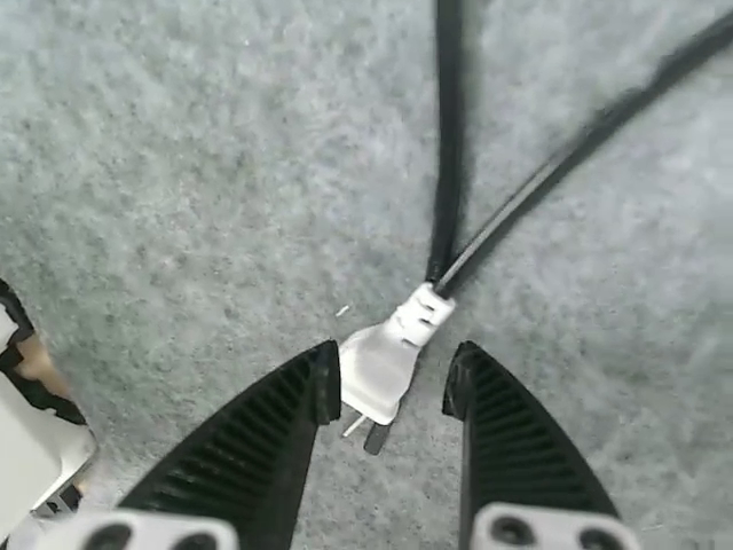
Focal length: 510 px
Comparing how far the point at 434,408 and the point at 85,415 are from the camera, the farther is the point at 85,415.
The z-distance from the camera to the point at 347,320 is 142 mm.
Along the camera's viewing axis, the point at 341,259 is 133 mm out.
Relative to the camera, the point at 254,276 sits at a depth of 142 mm.
The point at 110,159 is at a depth of 134 mm.
Measured point to point, the point at 110,159 and the point at 341,259 are 65 mm apart.
The camera sees the point at 400,217 at a depth of 123 mm.
